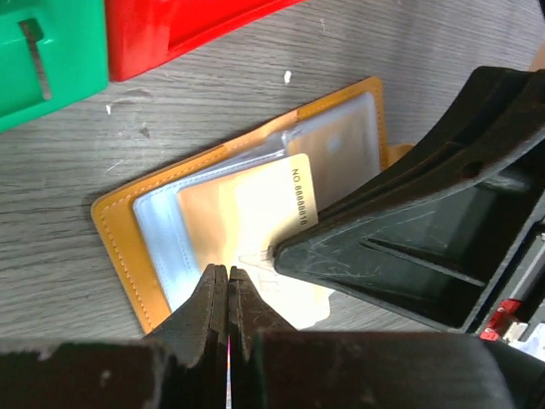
<question>How far away from the fingertips is the cream credit card at (270, 202)? Round it. Answer in a sentence.</question>
<answer>The Euclidean distance from the gripper fingertips to the cream credit card at (270, 202) is 4 cm.</answer>
